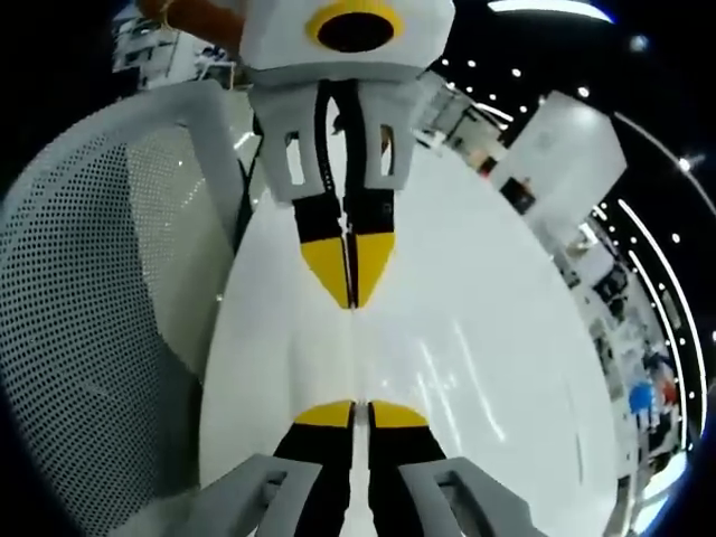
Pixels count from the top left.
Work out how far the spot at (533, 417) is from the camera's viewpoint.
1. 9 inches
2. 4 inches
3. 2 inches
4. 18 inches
1
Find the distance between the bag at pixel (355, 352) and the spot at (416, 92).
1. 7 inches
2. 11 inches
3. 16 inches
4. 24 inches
1
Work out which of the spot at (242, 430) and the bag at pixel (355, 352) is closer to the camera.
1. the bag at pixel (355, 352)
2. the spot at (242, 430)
2
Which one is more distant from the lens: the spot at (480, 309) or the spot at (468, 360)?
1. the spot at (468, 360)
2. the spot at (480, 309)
2
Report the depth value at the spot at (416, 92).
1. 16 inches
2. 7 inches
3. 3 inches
3
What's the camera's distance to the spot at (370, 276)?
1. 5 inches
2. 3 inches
1
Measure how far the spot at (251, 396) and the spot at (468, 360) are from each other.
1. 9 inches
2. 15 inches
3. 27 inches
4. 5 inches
1
